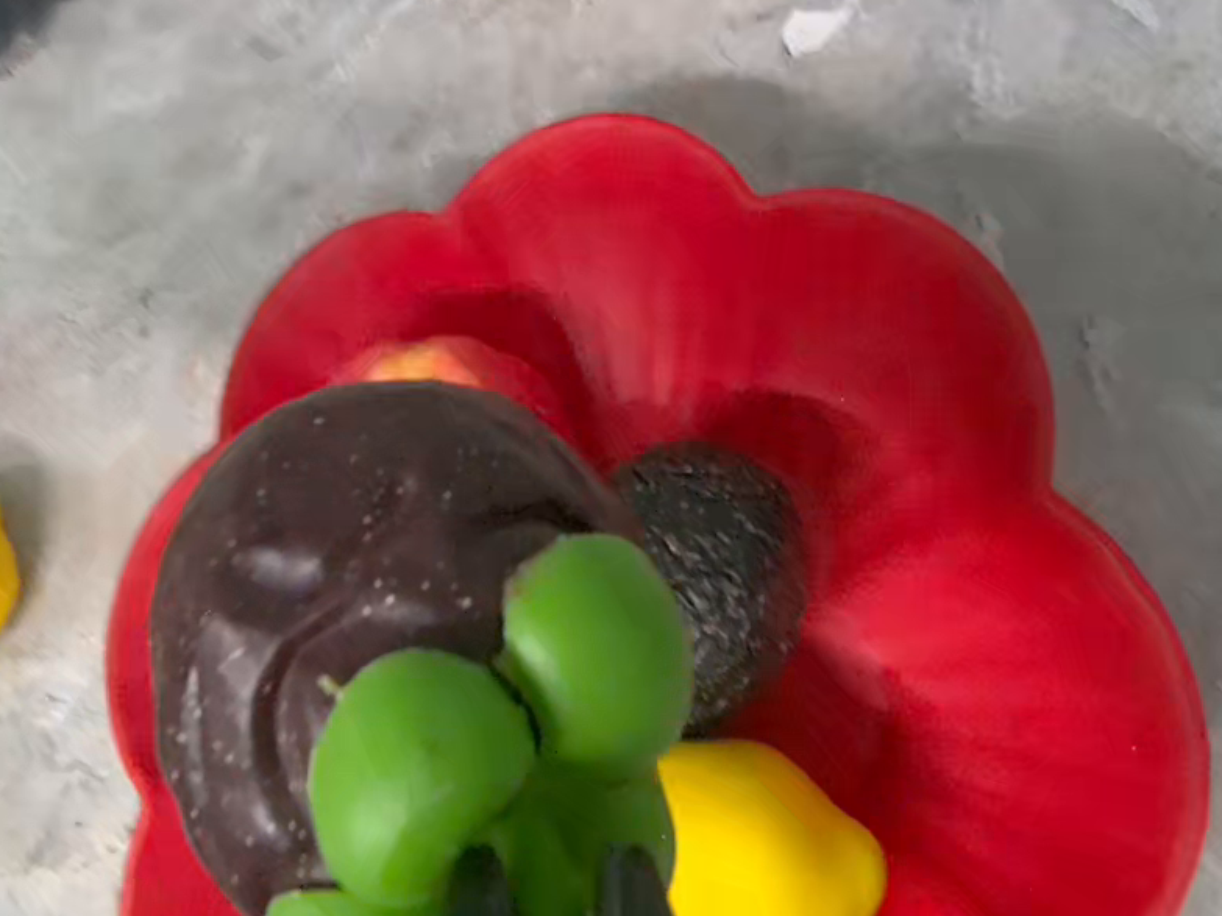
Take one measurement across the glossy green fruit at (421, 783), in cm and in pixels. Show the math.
Actual size ≈ 1.6 cm
Edges: (331, 713), (481, 830)
Size in pixels = √((481 − 331)² + (830 − 713)²) = 190 px
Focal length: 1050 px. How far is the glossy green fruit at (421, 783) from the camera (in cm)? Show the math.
Depth = focal length × actual size ÷ size in pixels = 1050 × 1.6 ÷ 190 = 8.8 cm
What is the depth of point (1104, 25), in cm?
28.2
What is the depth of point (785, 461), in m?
0.28
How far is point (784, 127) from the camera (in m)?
0.31
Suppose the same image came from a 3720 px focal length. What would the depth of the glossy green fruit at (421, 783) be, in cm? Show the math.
Depth = focal length × actual size ÷ size in pixels = 3720 × 1.6 ÷ 190 = 31.3 cm
